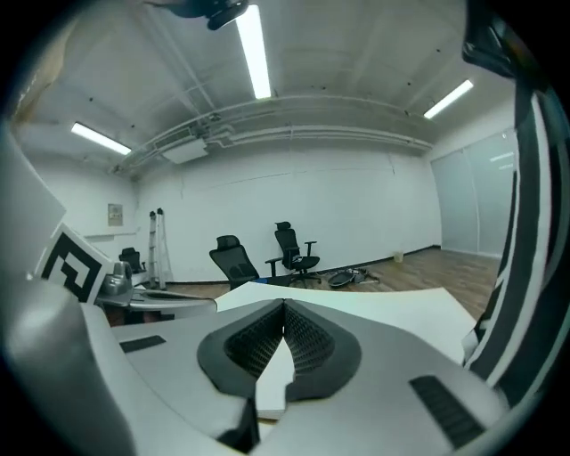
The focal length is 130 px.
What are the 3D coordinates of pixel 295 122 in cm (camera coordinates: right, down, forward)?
(19.9, -222.1, 228.7)

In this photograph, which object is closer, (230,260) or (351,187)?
(230,260)

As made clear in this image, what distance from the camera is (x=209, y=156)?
2470 mm

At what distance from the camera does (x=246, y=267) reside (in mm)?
1645

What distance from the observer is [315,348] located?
74 millimetres

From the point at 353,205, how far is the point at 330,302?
259.2cm

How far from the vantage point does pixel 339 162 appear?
255.5 centimetres

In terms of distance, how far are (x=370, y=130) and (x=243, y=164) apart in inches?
103.68

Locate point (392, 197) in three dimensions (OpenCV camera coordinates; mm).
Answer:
(2462, -799, 2577)

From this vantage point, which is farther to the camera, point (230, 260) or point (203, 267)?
point (203, 267)

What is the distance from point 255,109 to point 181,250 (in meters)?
3.23

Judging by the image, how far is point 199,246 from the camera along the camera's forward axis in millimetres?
2544

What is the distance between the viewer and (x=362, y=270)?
7.232 feet

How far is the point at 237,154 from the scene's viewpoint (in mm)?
2492

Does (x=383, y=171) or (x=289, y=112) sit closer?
(x=289, y=112)

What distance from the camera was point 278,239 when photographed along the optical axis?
2274mm

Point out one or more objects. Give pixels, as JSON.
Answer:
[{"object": "ladder", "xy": [156, 247]}]

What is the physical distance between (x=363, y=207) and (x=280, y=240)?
1.88 meters
